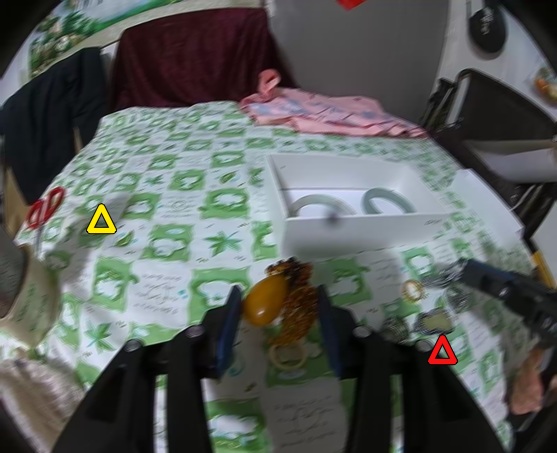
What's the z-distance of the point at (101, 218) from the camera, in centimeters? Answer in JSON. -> {"result_cm": 17.5}
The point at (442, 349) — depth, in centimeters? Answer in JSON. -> {"result_cm": 12.1}
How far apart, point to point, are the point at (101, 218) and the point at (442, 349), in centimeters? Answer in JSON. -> {"result_cm": 35.6}
